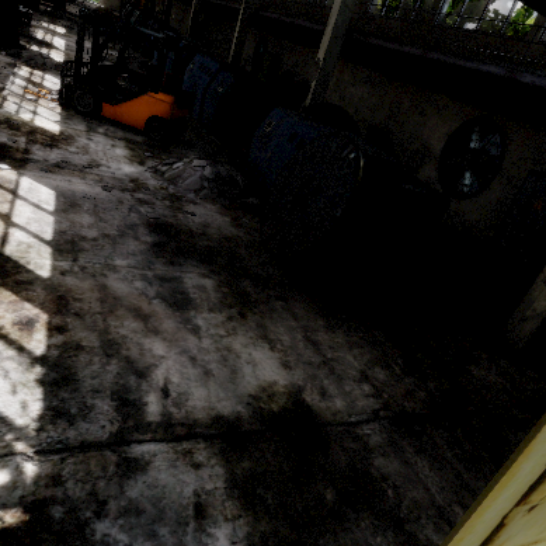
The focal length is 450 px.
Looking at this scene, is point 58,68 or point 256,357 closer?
point 256,357

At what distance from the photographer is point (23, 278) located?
5063 mm

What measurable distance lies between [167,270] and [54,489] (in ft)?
11.2

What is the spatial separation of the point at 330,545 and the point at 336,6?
14.0m

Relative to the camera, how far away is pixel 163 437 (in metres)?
3.70

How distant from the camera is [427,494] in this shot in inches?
155

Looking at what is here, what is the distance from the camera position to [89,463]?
331 centimetres

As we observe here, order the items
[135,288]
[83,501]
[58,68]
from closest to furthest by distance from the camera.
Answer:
[83,501] → [135,288] → [58,68]

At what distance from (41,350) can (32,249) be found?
192 centimetres

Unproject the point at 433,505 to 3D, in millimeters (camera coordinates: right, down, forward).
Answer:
(1440, 2098, 3846)

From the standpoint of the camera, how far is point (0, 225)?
591 centimetres

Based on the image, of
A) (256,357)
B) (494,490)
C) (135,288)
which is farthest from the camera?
(135,288)

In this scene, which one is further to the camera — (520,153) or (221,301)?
(520,153)

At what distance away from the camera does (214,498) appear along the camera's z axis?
3.33 m

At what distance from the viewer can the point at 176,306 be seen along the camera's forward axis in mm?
5446

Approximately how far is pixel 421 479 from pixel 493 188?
9274 mm

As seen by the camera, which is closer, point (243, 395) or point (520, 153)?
point (243, 395)

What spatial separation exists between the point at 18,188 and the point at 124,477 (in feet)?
17.4

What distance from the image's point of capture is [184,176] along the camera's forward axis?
30.7ft

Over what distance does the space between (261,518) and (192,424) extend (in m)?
1.01

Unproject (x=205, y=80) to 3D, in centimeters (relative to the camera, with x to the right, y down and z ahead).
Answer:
(-217, -627, 1530)

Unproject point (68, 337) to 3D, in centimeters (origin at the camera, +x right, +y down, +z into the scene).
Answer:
(-197, 64, 444)

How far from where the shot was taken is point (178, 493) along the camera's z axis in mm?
3293
